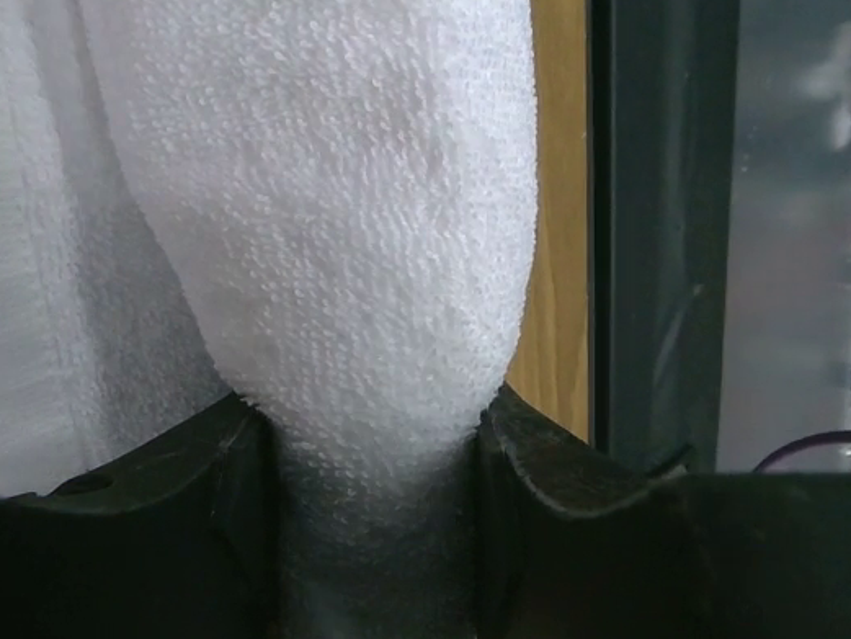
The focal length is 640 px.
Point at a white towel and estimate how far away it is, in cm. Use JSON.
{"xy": [299, 62], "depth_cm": 9.2}
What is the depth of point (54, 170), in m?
0.113
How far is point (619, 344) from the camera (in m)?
0.283
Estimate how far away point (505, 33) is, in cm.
10.2
